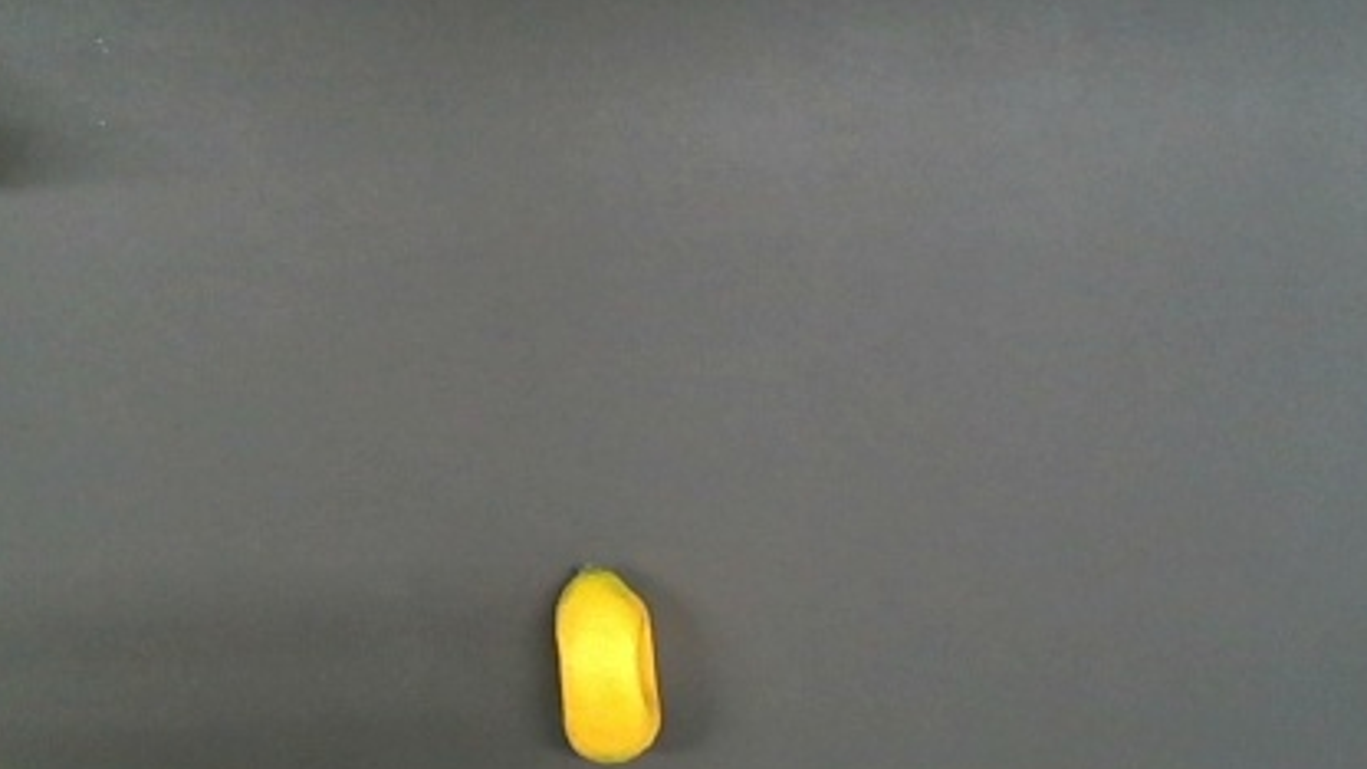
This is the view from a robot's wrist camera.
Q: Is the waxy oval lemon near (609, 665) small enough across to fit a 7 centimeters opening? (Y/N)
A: Y
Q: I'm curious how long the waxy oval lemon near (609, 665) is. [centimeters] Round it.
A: roughly 9 centimeters
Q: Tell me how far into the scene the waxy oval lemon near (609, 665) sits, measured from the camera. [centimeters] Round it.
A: roughly 54 centimeters
